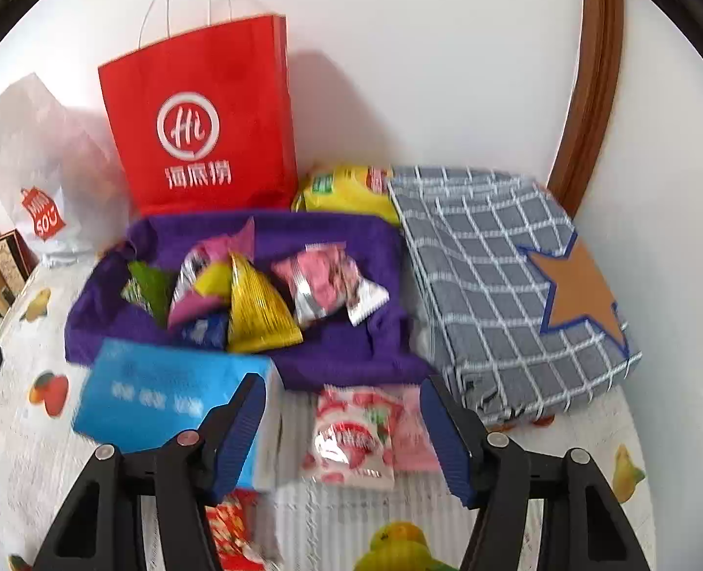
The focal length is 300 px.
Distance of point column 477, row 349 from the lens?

~22.1cm

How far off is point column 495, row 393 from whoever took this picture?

~19.8cm

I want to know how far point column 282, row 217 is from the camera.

~35.3cm

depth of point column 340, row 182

~38.4cm

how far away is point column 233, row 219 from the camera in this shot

~35.2cm

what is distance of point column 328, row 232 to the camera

~35.5cm

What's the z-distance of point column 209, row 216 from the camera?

~34.9cm

